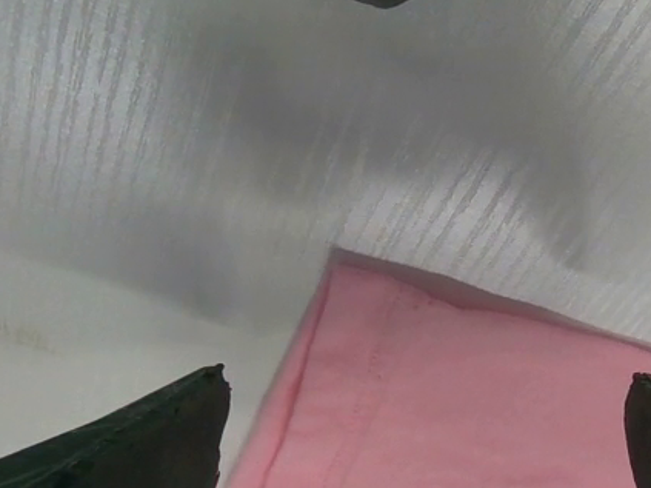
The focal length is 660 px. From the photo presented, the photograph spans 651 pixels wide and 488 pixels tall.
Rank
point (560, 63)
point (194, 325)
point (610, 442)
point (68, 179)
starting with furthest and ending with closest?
1. point (610, 442)
2. point (194, 325)
3. point (68, 179)
4. point (560, 63)

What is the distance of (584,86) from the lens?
0.128 meters

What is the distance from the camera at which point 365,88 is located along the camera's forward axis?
132 millimetres

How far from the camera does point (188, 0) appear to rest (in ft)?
0.411

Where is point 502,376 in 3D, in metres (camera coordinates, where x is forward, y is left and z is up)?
(0.175, -0.048, -0.036)

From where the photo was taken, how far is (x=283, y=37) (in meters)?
0.128

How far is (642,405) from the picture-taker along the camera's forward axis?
12.3cm

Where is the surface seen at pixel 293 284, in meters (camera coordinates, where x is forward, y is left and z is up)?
(0.160, 0.007, -0.010)

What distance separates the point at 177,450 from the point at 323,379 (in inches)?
2.33

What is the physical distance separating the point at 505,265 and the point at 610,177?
0.032 meters

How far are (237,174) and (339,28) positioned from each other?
3.8cm

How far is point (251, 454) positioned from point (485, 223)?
0.325 ft

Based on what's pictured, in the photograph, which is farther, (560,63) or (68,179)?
(68,179)

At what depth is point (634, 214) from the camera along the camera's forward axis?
0.144m

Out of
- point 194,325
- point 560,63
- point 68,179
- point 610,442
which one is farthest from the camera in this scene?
point 610,442

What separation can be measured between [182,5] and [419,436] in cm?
12.8

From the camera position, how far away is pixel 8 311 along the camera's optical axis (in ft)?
0.554

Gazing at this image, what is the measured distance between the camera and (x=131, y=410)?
120 mm

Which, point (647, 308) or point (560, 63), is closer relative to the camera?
point (560, 63)

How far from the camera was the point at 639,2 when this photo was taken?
11.7 centimetres

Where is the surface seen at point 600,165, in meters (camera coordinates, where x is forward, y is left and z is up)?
(0.137, -0.060, 0.018)
